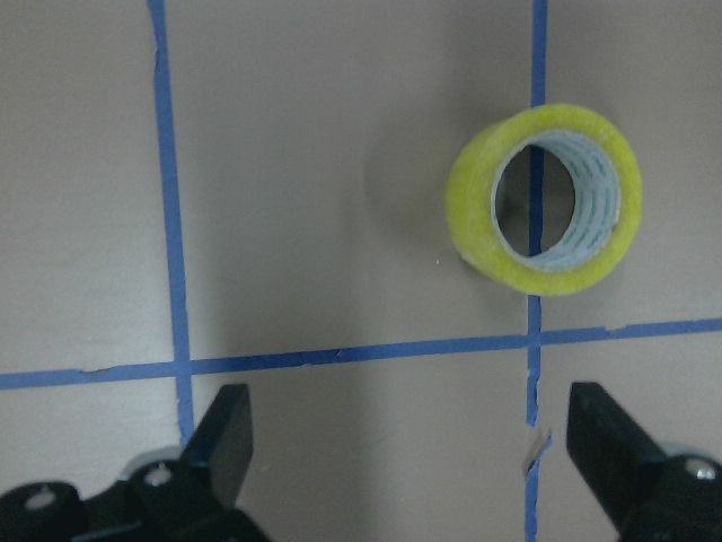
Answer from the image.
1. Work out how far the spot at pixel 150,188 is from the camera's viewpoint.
32.9 cm
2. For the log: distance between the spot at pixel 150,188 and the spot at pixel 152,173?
0.9 cm
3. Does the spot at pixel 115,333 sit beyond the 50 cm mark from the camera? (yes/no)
No
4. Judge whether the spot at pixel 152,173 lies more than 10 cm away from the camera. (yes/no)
Yes
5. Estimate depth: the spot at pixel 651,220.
37.7 cm
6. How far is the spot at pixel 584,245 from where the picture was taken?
33.7 cm
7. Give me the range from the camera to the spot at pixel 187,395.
34.8 cm
